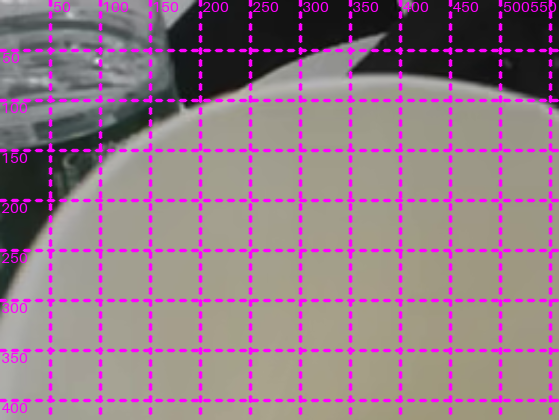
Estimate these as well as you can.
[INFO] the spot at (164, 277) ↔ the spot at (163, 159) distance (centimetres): 1.4
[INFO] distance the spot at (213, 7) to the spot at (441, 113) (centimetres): 16.6
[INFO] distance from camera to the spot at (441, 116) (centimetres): 11.0
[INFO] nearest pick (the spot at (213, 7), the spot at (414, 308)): spot at (414, 308)
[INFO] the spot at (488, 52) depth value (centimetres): 19.7
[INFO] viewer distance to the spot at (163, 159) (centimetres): 10.5
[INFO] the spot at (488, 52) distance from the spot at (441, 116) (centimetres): 9.3
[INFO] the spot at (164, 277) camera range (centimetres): 11.1
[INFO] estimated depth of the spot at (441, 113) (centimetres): 11.0
